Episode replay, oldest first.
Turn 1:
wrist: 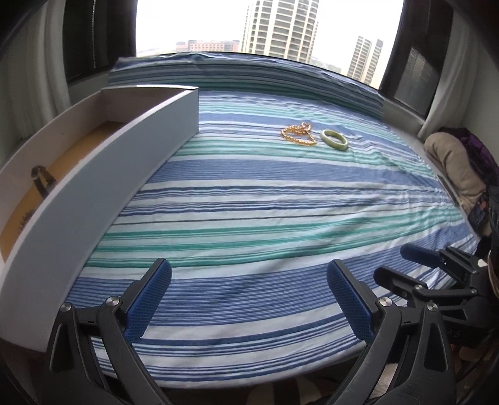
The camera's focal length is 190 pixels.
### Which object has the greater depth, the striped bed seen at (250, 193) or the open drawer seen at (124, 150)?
striped bed

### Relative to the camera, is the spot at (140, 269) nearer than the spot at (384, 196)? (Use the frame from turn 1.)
yep

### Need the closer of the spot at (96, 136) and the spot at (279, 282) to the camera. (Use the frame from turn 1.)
spot at (279, 282)

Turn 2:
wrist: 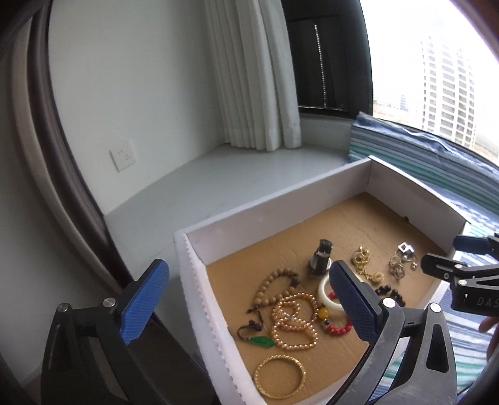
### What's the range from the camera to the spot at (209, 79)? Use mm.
741

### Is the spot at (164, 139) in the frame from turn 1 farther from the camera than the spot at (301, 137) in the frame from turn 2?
nope

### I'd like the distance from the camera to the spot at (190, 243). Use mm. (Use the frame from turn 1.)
217

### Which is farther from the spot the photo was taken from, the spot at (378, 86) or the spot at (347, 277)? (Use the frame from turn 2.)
spot at (378, 86)

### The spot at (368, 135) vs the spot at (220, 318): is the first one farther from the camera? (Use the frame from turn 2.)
yep

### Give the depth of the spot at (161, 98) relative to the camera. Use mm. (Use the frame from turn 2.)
628

